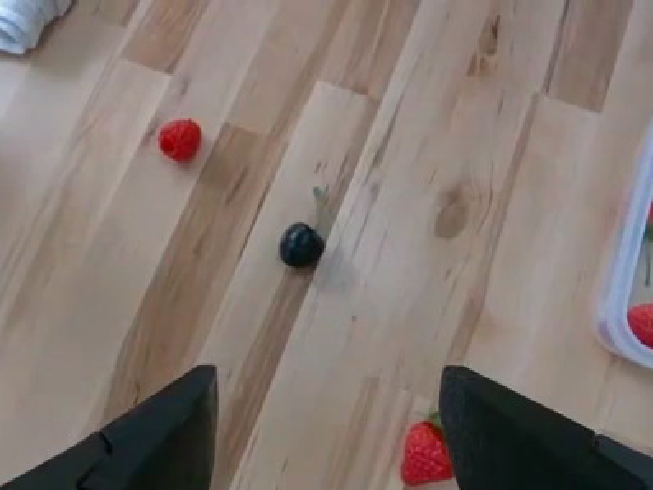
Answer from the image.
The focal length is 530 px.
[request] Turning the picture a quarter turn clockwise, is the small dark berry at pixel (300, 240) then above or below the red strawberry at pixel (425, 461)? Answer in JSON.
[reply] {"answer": "above"}
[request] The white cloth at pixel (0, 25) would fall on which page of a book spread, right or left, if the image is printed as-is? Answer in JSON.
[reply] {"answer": "left"}
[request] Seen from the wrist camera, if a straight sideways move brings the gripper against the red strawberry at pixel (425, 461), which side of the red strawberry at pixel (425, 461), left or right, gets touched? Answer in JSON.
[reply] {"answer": "left"}
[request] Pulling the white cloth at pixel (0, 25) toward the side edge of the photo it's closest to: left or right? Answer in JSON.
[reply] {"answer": "left"}
